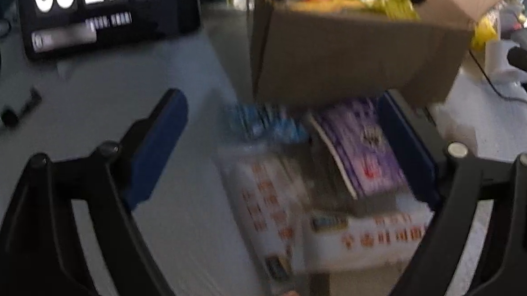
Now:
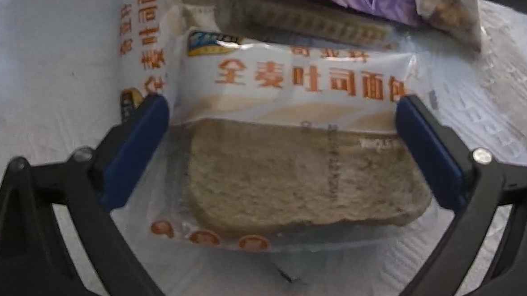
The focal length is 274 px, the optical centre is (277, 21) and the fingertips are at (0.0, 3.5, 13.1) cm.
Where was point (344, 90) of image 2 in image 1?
[402, 239]
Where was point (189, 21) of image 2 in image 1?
[304, 205]
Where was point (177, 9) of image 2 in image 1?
[294, 196]
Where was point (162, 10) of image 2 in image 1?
[282, 198]
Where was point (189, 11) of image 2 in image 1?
[302, 197]
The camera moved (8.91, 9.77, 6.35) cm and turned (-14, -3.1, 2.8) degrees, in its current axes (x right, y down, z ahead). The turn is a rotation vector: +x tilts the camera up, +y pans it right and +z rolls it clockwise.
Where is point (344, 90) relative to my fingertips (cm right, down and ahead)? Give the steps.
Same point in image 1: (402, 239)
Lens distortion: too large to triangulate
Depth ≈ 11.5 cm
Right of the camera = (x − centre x) × depth ÷ focal length = (344 − 277) × 11.5 ÷ 274 = 2.8 cm
Down from the camera = (y − centre y) × depth ÷ focal length = (90 − 21) × 11.5 ÷ 274 = 2.9 cm
Offset = (right, down, depth) − fingertips = (2.8, 2.9, 11.5) − (0.0, 3.5, 13.1) = (2.8, -0.6, -1.6) cm
Would closing now pinch that exact spot? maybe
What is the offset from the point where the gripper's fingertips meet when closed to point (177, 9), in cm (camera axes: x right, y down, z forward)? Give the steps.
Same point in image 1: (294, 196)
Lens distortion: large, but it mostly cancels out here
With the camera's turn undone = (294, 196) rotated by (14, 3.1, -2.8) degrees = (312, 112)
Parallax in x = 312 − 177 = 135 px
Pixels from centre = 312 − 277 = 35 px
Depth = (focal length × move right − pixels from centre × move ahead) ÷ parallax = (274 × 8.91 − 35 × 6.35) ÷ 135 = (2441.34 − 222.25) ÷ 135 = 2219.09 ÷ 135 = 16.4 cm
Right of the camera ≈ -6.3 cm
Down from the camera ≈ -0.8 cm
Offset = (right, down, depth) − fingertips = (-6.3, -0.8, 16.4) − (0.0, 3.5, 13.1) = (-6.3, -4.3, 3.3) cm
Would closing now pinch that exact spot? no
